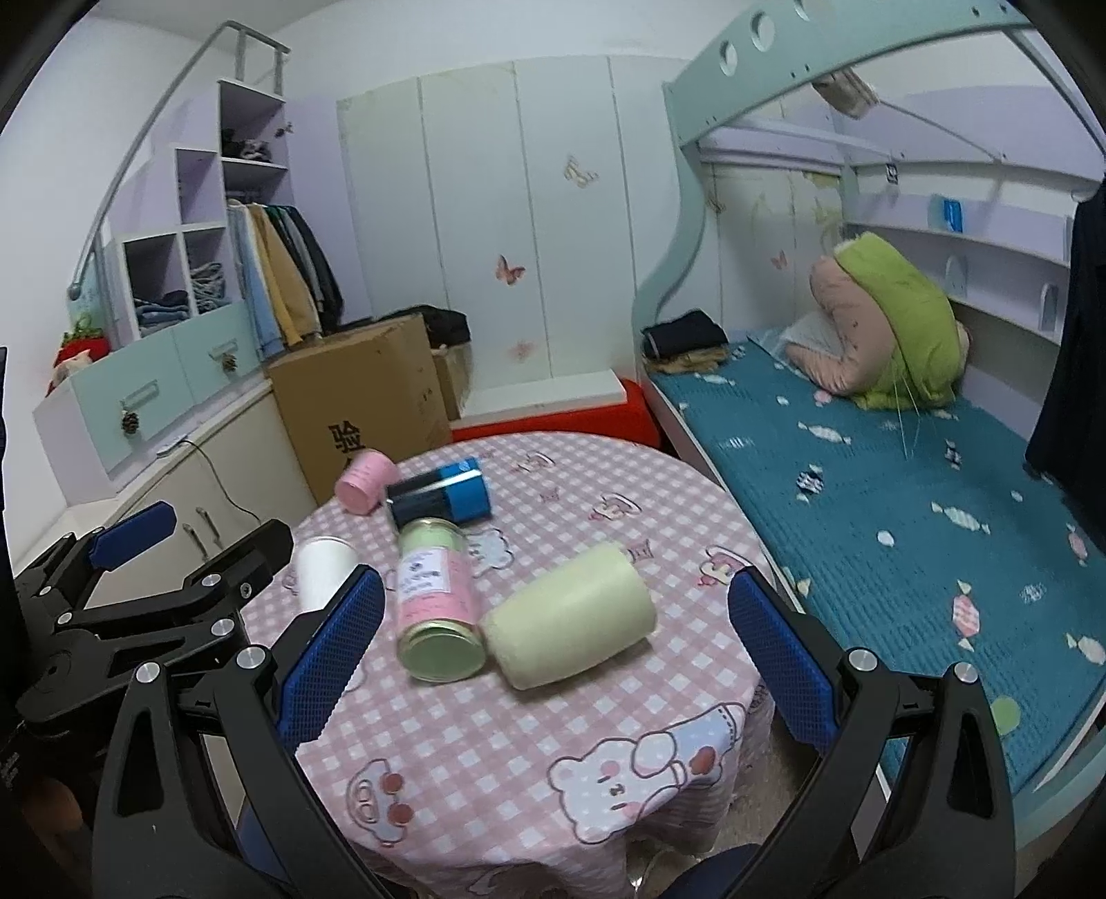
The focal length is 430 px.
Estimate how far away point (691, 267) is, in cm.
165.7
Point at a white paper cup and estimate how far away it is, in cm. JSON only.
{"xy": [324, 560], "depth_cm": 34.1}
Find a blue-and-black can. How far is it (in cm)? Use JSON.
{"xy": [451, 491], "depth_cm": 44.0}
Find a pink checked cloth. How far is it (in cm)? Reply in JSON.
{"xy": [474, 788], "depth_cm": 20.6}
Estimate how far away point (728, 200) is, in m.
1.51
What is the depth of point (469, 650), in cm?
27.7
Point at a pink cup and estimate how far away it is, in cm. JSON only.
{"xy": [370, 472], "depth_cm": 51.5}
